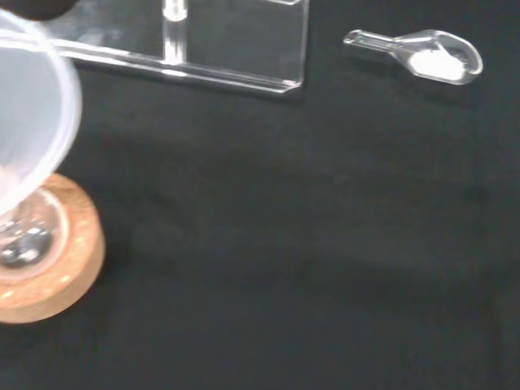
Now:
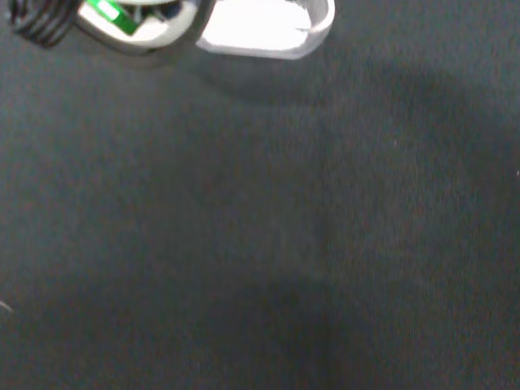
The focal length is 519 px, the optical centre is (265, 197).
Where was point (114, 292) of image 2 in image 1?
[392, 179]
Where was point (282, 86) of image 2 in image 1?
[453, 99]
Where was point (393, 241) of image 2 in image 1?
[510, 173]
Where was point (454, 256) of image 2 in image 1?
out of view
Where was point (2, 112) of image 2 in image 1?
[325, 95]
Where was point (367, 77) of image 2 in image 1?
[493, 99]
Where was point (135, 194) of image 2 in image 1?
[392, 140]
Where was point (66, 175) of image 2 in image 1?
[360, 128]
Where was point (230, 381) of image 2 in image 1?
[447, 219]
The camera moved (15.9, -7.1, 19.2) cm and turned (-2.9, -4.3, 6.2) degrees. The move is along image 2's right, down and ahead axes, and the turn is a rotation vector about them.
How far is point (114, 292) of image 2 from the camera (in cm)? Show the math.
Match in image 1: (392, 179)
Lens distortion: small
With the camera's turn undone = (392, 179) rotated by (2.9, 4.3, -6.2) degrees = (430, 136)
Parallax in x = 430 - 114 = 316 px
Pixels from centre = 430 - 265 = 165 px
Depth = (focal length · move right - pixels from centre · move ahead) / parallax = (519 · 15.9 - 165 · 19.2) / 316 = (8252.1 - 3168) / 316 = 5084.1 / 316 = 16.1 cm
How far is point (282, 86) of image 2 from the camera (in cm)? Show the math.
Match in image 1: (453, 99)
Lens distortion: small
With the camera's turn undone = (453, 99) rotated by (2.9, 4.3, -6.2) degrees = (487, 45)
Parallax in x = 487 - 282 = 205 px
Pixels from centre = 487 - 265 = 222 px
Depth = (focal length · move right - pixels from centre · move ahead) / parallax = (519 · 15.9 - 222 · 19.2) / 205 = (8252.1 - 4262.4) / 205 = 3989.7 / 205 = 19.5 cm
